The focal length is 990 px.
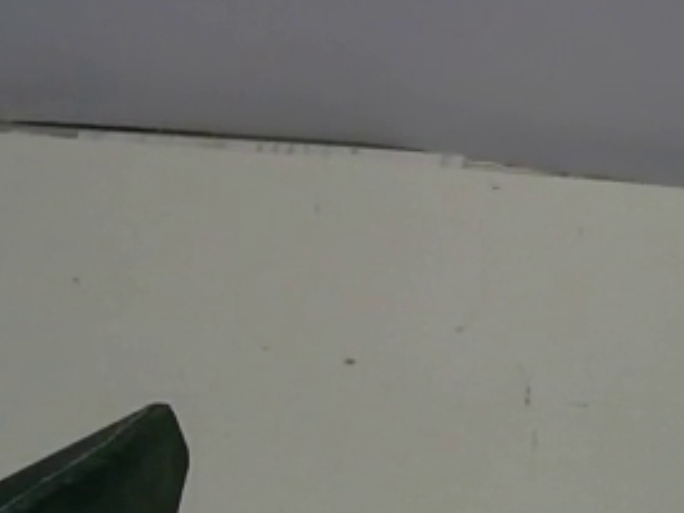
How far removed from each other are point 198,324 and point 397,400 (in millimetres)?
148

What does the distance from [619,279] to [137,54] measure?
427 mm

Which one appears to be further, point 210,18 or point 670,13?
point 210,18

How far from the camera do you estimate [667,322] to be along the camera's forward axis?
24.26 inches

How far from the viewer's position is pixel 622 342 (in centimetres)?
60.6

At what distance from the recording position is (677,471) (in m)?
0.524

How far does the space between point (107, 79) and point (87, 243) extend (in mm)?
182

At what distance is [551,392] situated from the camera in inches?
22.79

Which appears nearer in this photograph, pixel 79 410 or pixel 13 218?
pixel 79 410

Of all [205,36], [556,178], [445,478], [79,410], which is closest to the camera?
[445,478]

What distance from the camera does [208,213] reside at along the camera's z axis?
748 millimetres

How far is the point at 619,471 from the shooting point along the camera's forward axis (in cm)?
52.8

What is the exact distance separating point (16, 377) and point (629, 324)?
38.3 centimetres

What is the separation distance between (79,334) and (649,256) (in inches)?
15.04

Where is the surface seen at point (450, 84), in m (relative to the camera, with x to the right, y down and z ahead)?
(0.085, -0.132, 0.772)

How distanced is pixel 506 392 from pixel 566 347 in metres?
0.055

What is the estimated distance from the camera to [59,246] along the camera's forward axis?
0.732 metres

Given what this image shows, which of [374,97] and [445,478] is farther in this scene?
[374,97]

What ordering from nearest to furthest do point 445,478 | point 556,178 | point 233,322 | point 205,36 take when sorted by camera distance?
point 445,478 → point 233,322 → point 556,178 → point 205,36

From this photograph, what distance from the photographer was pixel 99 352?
0.642m

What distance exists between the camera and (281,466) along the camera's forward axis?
1.827ft

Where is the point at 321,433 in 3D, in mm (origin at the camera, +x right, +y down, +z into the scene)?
(-11, 102, 572)

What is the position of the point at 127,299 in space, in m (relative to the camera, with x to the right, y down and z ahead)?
(-0.140, 0.030, 0.681)
